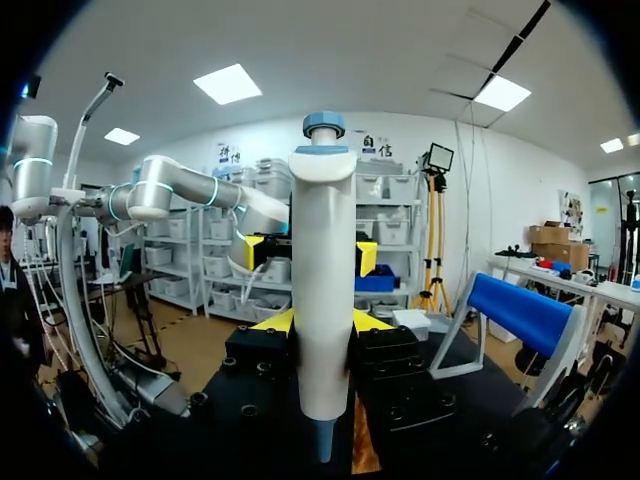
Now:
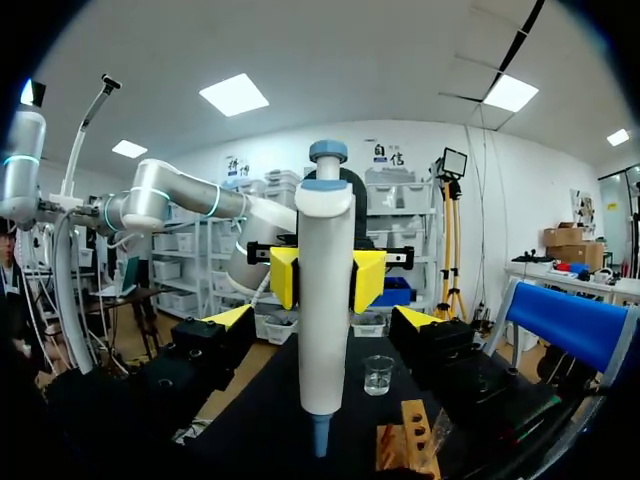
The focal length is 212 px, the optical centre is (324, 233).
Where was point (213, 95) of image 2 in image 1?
[206, 84]
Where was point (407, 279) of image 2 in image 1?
[391, 266]
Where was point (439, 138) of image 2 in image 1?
[428, 132]
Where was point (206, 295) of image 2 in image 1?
[197, 280]
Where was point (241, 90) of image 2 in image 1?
[234, 79]
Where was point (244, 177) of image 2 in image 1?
[235, 164]
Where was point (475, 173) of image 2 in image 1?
[462, 168]
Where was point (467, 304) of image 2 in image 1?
[450, 293]
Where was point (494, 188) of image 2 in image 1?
[481, 183]
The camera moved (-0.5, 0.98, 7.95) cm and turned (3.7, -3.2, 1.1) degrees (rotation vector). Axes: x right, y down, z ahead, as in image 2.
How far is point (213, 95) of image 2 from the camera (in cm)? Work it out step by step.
Match in image 1: (206, 84)
Lens distortion: too large to triangulate
Estimated depth: about 164.5 cm
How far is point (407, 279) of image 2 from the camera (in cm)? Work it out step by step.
Match in image 1: (391, 266)
Lens distortion: too large to triangulate
Estimated depth: about 219.5 cm
